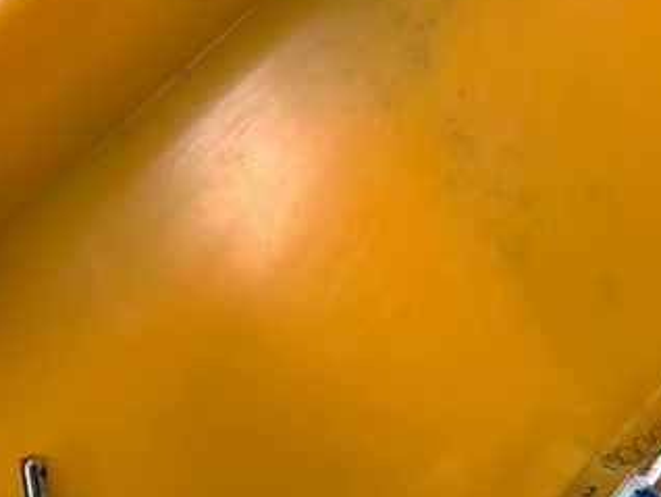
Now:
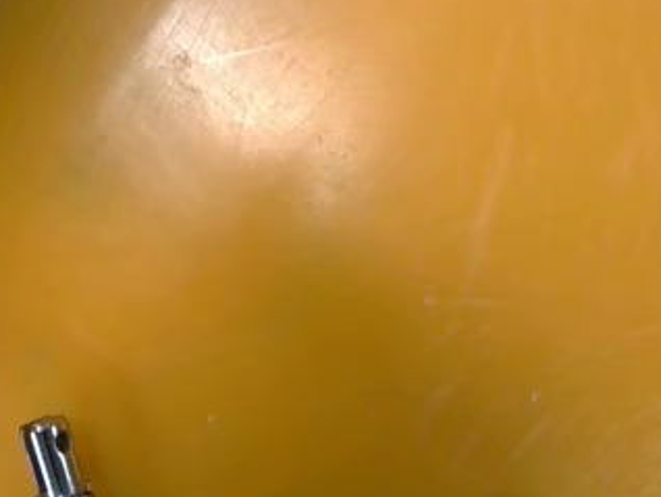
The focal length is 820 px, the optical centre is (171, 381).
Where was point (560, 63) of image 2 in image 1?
[370, 292]
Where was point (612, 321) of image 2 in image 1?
[383, 446]
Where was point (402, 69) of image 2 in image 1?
[279, 280]
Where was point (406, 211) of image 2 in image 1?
[270, 363]
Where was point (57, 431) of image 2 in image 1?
[41, 466]
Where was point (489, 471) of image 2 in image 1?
out of view
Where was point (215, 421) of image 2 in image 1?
[138, 472]
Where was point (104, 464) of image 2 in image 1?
[65, 489]
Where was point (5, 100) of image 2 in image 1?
[38, 258]
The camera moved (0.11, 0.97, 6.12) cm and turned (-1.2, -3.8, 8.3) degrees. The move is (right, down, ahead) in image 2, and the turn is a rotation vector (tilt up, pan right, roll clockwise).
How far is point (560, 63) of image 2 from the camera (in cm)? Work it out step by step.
In image 1: (370, 292)
Lens distortion: small
Corrected for the turn = (370, 292) rotated by (1.2, 3.8, -8.3) degrees = (412, 240)
Disparity in y = 240 - 63 = 177 px
Pixels from centre = 240 - 381 = -141 px
Depth = (focal length * move down - pixels from centre * move ahead) / disparity = (820 * 0.97 - (-141) * 6.12) / 177 = (795.4 - (-862.92)) / 177 = 1658.32 / 177 = 9.4 cm
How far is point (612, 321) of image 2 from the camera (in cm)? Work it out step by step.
In image 1: (383, 446)
Lens distortion: small
Corrected for the turn = (383, 446) rotated by (1.2, 3.8, -8.3) degrees = (448, 394)
Disparity in x = 448 - 612 = -164 px
Pixels from centre = 448 - 171 = 277 px
Depth = (focal length * move right - pixels from centre * move ahead) / disparity = (820 * 0.11 - 277 * 6.12) / (-164) = (90.2 - 1695.24) / (-164) = -1605.04 / (-164) = 9.8 cm
